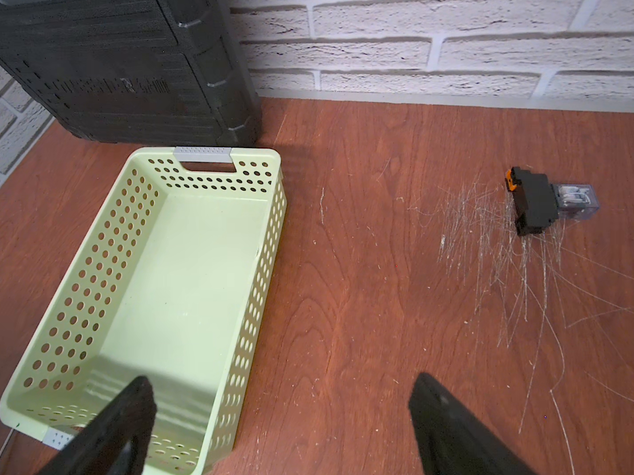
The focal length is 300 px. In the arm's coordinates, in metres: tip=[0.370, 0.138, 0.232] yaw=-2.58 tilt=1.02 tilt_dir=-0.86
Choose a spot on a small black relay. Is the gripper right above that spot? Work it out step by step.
Small black relay: pixel (540, 200)
Going straight down, the gripper lands at: (336, 401)
Gap right in the picture ≈ 0.229 m
Gap up in the picture ≈ 0.167 m
Picture right, in the arm's axes = (cos(yaw), sin(yaw)) = (cos(-2.58), sin(-2.58)) = (-0.846, -0.533)
Picture up, in the arm's axes = (-sin(yaw), cos(yaw)) = (0.533, -0.846)
Move = gap right · picture right + gap up · picture up = 0.229 · (-0.846, -0.533) + 0.167 · (0.533, -0.846) = (-0.105, -0.263) m
Goal = tip + move = (0.370, 0.138) + (-0.105, -0.263) = (0.265, -0.125) m
Distance to move = √((-0.105)² + (-0.263)²) = 0.283 m
Lined up (within 0.02 m)? 0.283 ≥ 0.02, so no
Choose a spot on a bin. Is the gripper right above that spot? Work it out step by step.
Bin: pixel (190, 283)
Going straight down, the gripper lands at: (336, 401)
Gap right in the picture ≈ -0.173 m
Gap up in the picture ≈ 0.125 m
Picture right, in the arm's axes = (cos(yaw), sin(yaw)) = (cos(-2.58), sin(-2.58)) = (-0.846, -0.533)
Picture up, in the arm's axes = (-sin(yaw), cos(yaw)) = (0.533, -0.846)
Move = gap right · picture right + gap up · picture up = -0.173 · (-0.846, -0.533) + 0.125 · (0.533, -0.846) = (0.213, -0.014) m
Goal = tip + move = (0.370, 0.138) + (0.213, -0.014) = (0.583, 0.124) m
Distance to move = √(0.213² + (-0.014)²) = 0.213 m
Lined up (within 0.02 m)? 0.213 ≥ 0.02, so no
